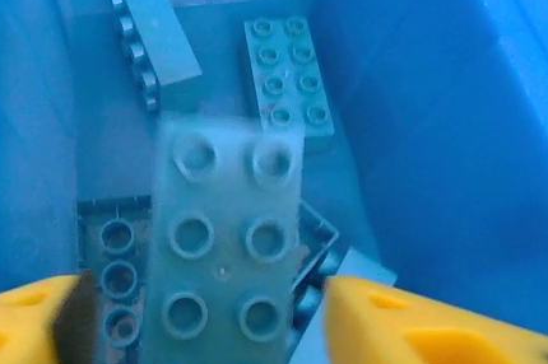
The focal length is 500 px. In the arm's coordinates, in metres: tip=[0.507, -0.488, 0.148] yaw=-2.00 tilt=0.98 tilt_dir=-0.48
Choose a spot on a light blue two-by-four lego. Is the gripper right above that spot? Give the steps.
Light blue two-by-four lego: at (222, 283)
Going straight down, the gripper lands at: (205, 307)
Error right in the picture ~ 0.003 m
Error up in the picture ~ 0.003 m
Picture right, in the arm's axes = (cos(yaw), sin(yaw)) = (cos(-2.00), sin(-2.00)) = (-0.416, -0.909)
Picture up, in the arm's axes = (-sin(yaw), cos(yaw)) = (0.909, -0.416)
Move = error right * picture right + error up * picture up = 0.003 * (-0.416, -0.909) + 0.003 * (0.909, -0.416) = (0.001, -0.004) m
New position = tip + move = (0.507, -0.488) + (0.001, -0.004) = (0.508, -0.492) m
Distance to move = sqrt(0.001**2 + (-0.004)**2) = 0.004 m
Lined up (within 0.02 m)? 0.004 < 0.02, so yes
